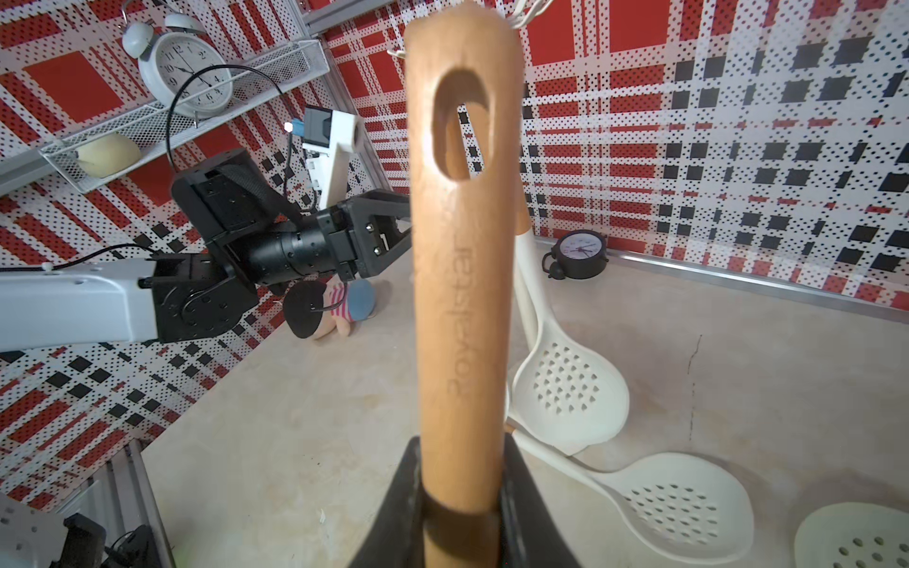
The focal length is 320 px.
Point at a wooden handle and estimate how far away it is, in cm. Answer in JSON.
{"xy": [465, 62], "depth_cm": 4.9}
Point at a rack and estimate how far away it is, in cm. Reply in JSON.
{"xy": [291, 64], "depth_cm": 63.8}
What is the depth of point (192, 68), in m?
0.51
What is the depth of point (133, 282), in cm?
26.5
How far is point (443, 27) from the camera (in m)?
0.05
